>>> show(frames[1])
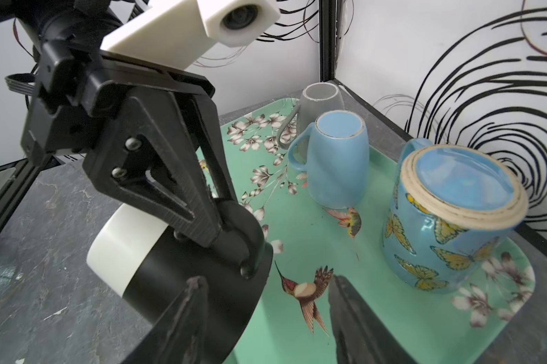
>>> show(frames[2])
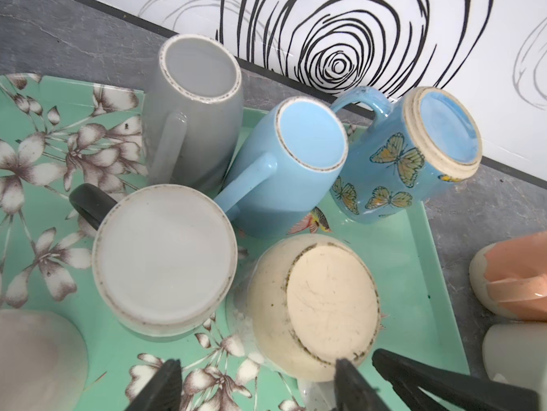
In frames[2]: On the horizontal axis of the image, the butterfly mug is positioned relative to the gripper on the right.
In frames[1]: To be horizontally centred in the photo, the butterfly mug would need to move left.
